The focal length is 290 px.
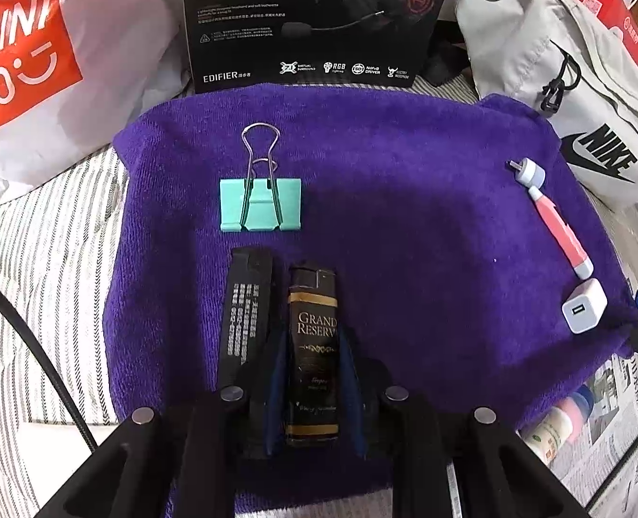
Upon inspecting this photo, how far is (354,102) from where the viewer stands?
17.3cm

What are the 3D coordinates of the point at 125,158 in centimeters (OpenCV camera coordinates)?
(-11.5, -6.1, 13.9)

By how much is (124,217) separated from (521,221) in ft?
0.839

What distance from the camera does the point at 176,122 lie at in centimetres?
14.6

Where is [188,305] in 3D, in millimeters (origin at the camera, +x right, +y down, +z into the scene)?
(-60, 21, 124)

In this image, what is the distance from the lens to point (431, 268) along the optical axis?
154mm

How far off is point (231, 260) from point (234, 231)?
0.022 meters

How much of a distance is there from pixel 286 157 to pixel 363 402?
148 mm

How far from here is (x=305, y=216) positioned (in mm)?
158

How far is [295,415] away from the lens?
10.3 centimetres

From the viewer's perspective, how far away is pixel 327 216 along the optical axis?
0.524ft

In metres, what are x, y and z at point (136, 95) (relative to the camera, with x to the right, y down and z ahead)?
(-0.134, -0.122, 0.160)

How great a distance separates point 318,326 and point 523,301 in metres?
0.136

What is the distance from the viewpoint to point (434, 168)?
7.52 inches

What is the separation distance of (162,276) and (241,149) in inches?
3.74

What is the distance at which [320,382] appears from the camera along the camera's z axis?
0.362 ft

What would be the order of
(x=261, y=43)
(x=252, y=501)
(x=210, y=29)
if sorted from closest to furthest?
(x=252, y=501)
(x=210, y=29)
(x=261, y=43)

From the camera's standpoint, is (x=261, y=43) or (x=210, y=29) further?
(x=261, y=43)

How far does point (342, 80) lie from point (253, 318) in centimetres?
22.6

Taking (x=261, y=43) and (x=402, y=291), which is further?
(x=261, y=43)

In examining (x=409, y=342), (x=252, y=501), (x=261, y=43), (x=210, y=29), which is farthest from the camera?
(x=261, y=43)

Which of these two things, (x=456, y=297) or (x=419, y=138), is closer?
(x=456, y=297)

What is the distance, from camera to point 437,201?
0.177 meters
